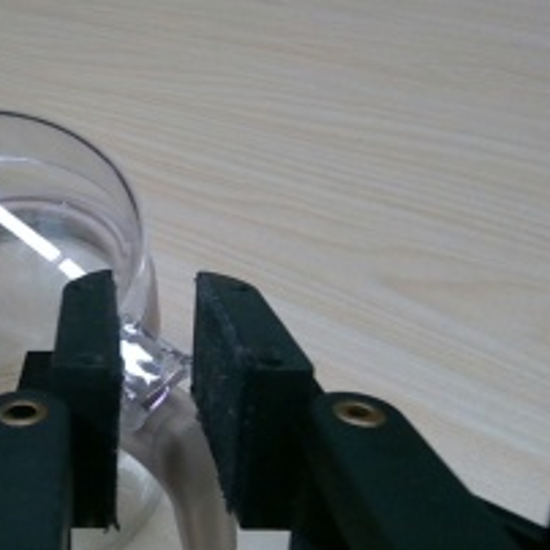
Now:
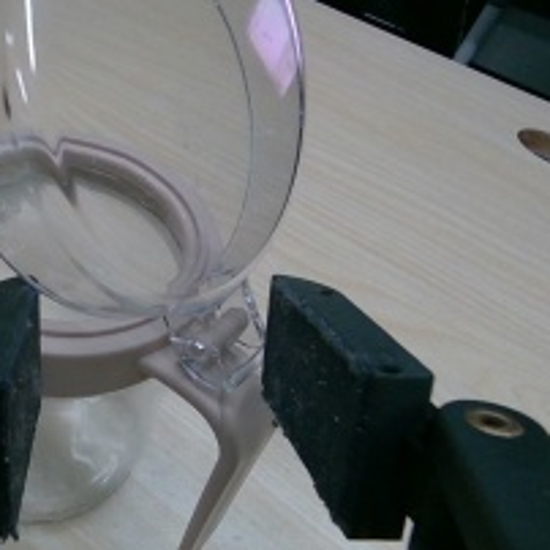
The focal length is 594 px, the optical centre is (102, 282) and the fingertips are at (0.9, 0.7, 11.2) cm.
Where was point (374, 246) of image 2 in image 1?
[405, 201]
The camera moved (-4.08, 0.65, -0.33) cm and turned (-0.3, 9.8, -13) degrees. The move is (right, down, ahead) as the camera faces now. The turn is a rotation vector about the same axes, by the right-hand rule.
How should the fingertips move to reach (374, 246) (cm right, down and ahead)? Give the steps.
In image 1: (405, 201)
Lens distortion: small
Corrected for the turn = (405, 201) rotated by (0.3, -9.8, 13) degrees = (297, 258)
Shift in x = 297 - 374 = -77 px
Pixels from centre = 297 - 102 = 195 px
Depth = (focal length * move right - pixels from centre * move ahead) / shift = (594 * (-4.08) - 195 * (-0.33)) / (-77) = (-2423.52 - (-64.35)) / (-77) = -2359.17 / (-77) = 30.6 cm
Right of the camera = (x - centre x) * depth / focal length = (374 - 102) * 30.6 / 594 = 14.0 cm
Down from the camera = (y - centre y) * depth / focal length = (246 - 282) * 30.6 / 594 = -1.9 cm
From the fingertips = (right, down, depth) - fingertips = (14.0, -1.9, 30.6) - (0.9, 0.7, 11.2) = (13.1, -2.6, 19.4) cm
Between the fingers? no
